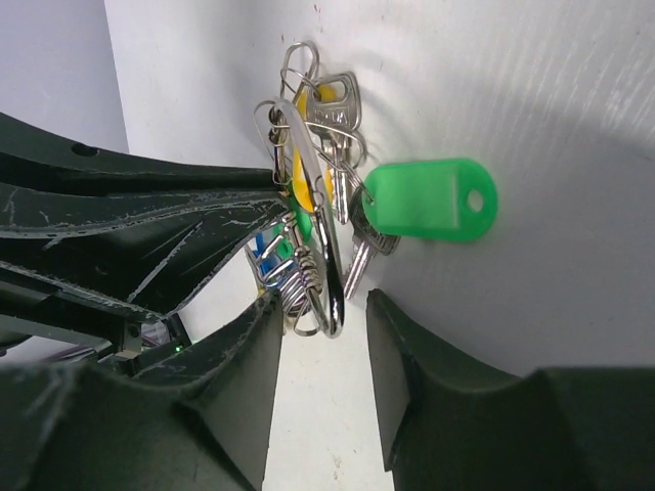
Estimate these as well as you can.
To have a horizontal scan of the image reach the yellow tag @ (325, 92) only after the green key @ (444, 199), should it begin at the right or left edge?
right
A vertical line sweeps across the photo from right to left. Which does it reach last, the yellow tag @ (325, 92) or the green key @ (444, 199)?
the yellow tag
